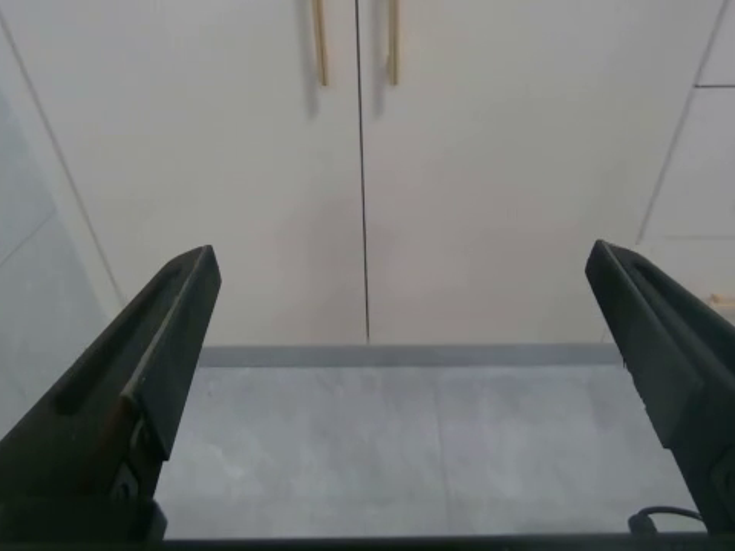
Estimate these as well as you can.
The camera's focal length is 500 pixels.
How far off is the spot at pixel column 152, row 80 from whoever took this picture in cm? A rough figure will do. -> About 60 cm
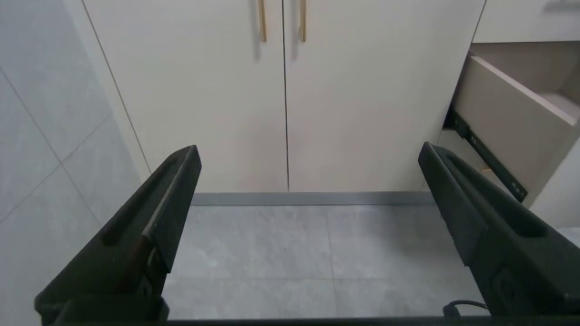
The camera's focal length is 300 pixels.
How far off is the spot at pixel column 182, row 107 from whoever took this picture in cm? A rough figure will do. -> About 74 cm
